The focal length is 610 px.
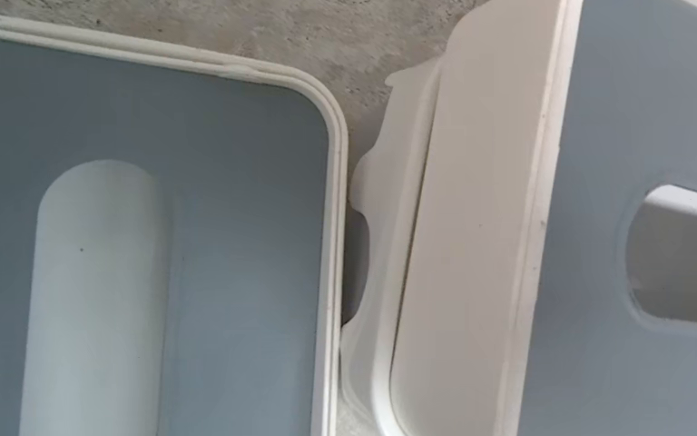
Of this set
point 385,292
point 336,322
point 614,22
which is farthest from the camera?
point 336,322

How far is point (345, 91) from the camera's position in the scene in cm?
25.9

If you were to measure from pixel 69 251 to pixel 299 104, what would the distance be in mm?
90

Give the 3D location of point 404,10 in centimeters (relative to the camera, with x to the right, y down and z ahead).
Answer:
(2.5, -8.5, 26.6)

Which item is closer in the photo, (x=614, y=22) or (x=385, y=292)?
(x=614, y=22)

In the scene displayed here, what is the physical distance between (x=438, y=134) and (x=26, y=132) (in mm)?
101

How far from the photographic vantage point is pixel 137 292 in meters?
0.237

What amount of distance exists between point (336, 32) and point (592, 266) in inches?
6.60

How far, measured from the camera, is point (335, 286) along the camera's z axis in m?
0.196

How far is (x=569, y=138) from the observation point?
0.120 m

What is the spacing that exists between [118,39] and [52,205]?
0.043m

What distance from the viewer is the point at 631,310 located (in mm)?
125

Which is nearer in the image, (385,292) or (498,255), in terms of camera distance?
(498,255)

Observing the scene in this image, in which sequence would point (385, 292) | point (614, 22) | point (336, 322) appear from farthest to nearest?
point (336, 322), point (385, 292), point (614, 22)

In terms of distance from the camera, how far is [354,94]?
0.260 m

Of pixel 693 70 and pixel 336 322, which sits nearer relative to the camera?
pixel 693 70

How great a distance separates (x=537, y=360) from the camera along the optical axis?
119 mm

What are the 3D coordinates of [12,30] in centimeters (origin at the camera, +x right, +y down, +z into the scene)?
(-7.8, -4.4, 17.7)

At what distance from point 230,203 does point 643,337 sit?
122 millimetres

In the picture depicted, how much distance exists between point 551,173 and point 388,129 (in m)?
0.083

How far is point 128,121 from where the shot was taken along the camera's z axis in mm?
186

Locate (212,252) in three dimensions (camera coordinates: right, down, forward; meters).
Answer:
(-0.035, 0.008, 0.193)

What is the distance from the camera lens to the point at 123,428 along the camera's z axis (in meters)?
0.237
